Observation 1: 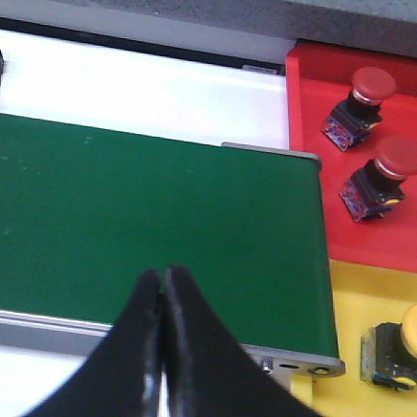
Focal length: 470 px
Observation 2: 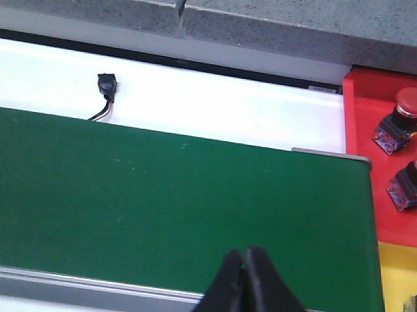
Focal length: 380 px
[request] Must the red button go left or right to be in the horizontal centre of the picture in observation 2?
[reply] left
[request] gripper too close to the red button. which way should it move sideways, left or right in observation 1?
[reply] left
